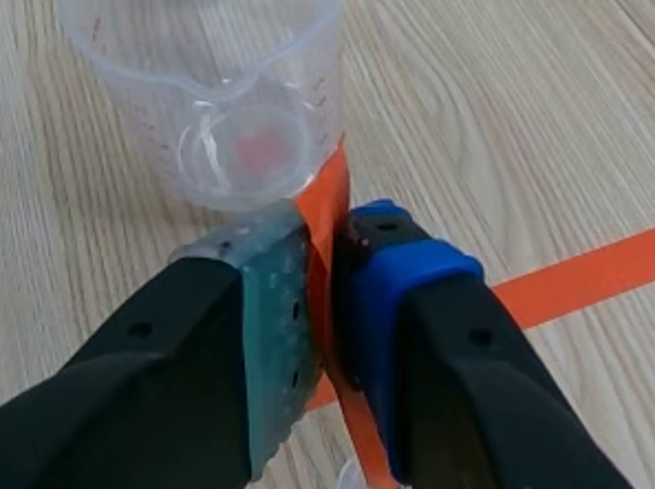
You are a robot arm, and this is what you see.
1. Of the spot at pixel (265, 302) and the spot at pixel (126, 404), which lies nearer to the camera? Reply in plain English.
Going with the spot at pixel (126, 404).
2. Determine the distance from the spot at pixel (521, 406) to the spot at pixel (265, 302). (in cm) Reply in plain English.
I'd say 4.3 centimeters.
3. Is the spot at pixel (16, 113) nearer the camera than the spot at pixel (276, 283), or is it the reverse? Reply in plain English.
The spot at pixel (276, 283) is in front.
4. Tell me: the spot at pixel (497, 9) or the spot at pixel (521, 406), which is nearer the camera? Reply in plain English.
The spot at pixel (521, 406) is in front.
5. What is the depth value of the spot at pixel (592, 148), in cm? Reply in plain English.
It's about 33.8 centimeters away.
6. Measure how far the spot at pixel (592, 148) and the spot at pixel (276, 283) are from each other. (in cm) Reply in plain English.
Somewhere around 25.5 centimeters.
